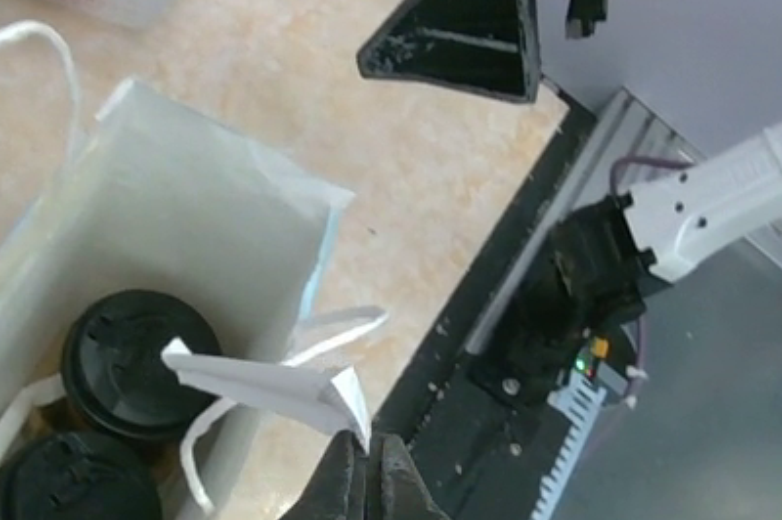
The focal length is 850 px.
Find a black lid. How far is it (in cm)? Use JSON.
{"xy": [126, 391], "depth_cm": 45.8}
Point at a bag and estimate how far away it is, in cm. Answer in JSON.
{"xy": [167, 194], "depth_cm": 42.6}
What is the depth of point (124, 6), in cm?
66.0
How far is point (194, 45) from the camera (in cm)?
71.4
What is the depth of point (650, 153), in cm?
89.1
